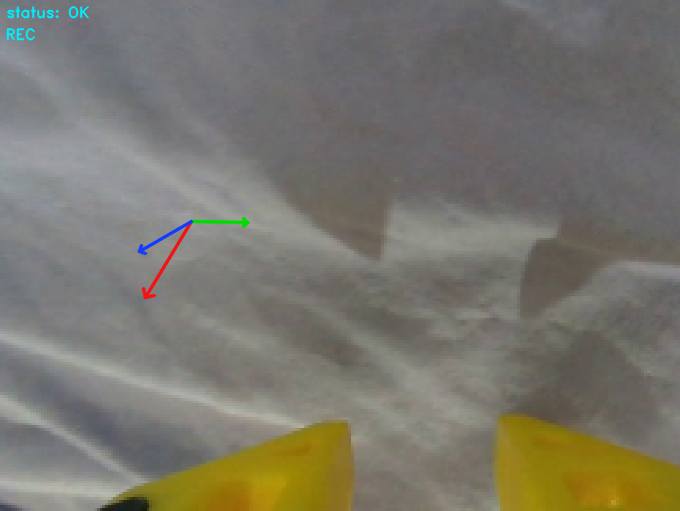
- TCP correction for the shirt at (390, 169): 6 millimeters to the left; 46 millimeters up
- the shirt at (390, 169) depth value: 89 millimeters
